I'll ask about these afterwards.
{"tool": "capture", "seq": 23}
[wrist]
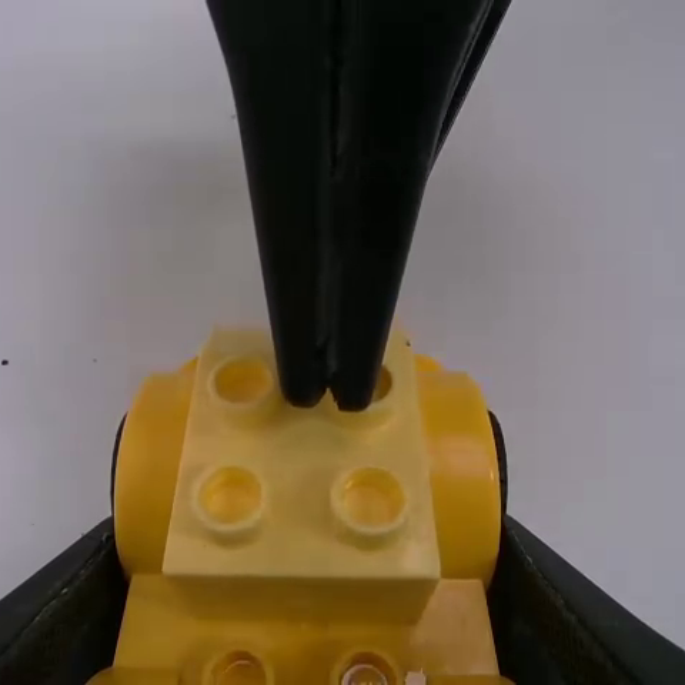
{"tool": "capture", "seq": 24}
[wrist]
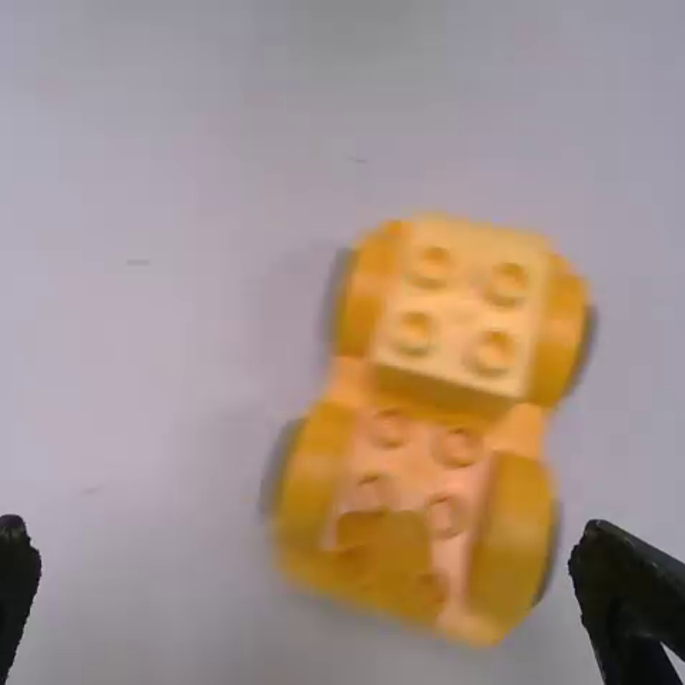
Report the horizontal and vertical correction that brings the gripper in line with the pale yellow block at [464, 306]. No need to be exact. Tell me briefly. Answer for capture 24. 0.04 meters right and 0.03 meters up in the gripper frame.
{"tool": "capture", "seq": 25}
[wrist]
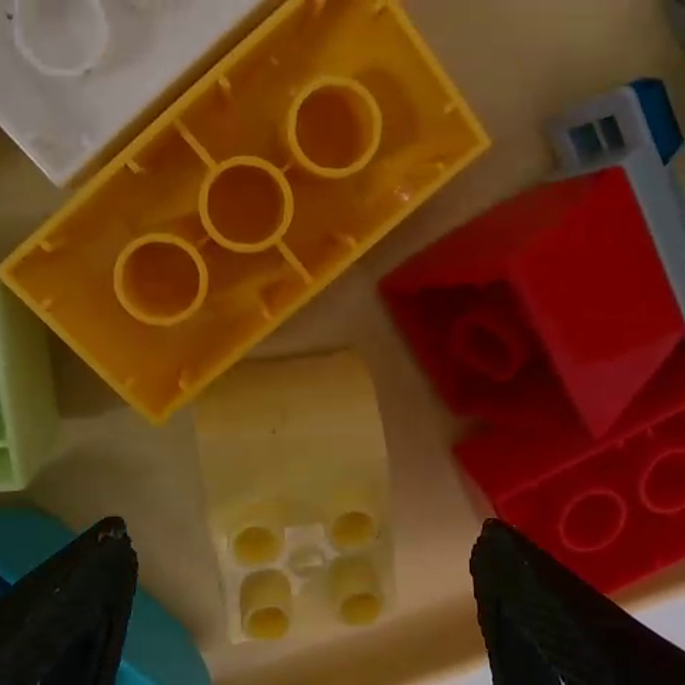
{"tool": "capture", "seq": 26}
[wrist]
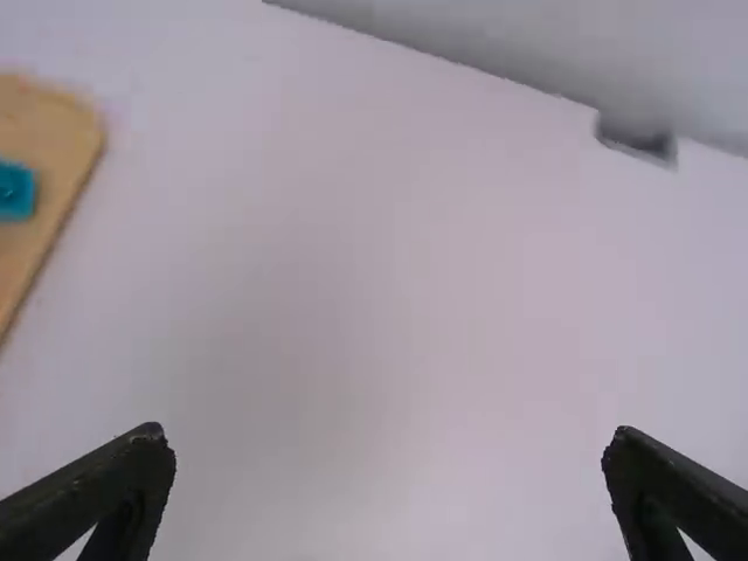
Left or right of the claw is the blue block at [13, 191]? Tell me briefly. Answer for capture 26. Should be left.
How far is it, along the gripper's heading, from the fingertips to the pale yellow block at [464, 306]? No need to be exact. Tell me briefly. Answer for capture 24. 0.04 meters forward.
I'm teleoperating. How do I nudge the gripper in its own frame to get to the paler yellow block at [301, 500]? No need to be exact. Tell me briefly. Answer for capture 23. Looks like 0.00 meters left, 0.03 meters up and 0.02 meters back.
